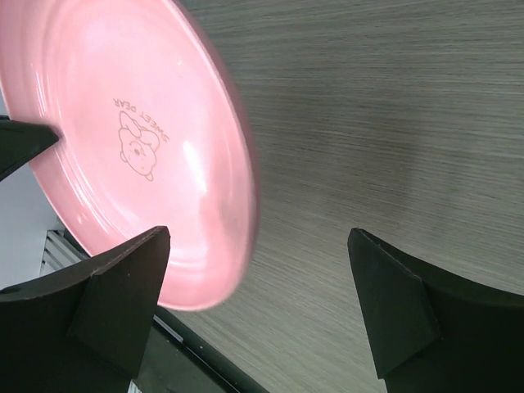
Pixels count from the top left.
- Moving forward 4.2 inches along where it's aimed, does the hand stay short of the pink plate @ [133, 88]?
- nope
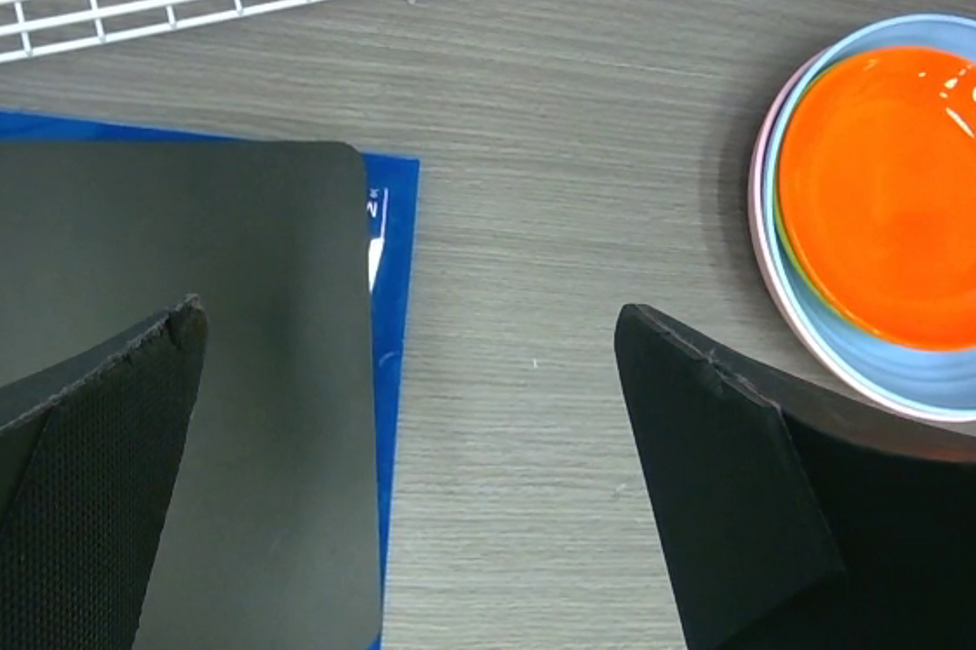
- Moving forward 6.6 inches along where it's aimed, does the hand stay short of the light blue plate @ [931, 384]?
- nope
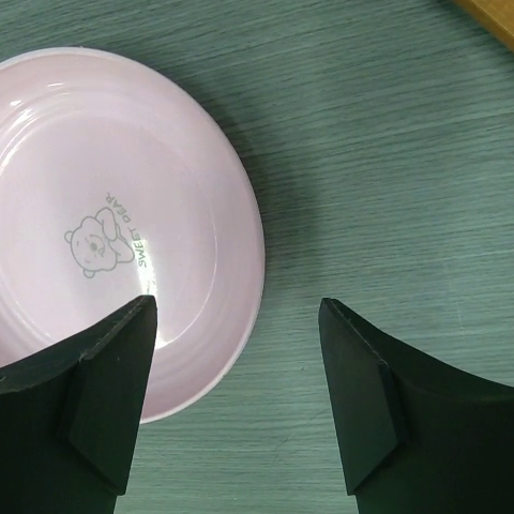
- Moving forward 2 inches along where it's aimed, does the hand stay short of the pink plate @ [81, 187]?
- yep
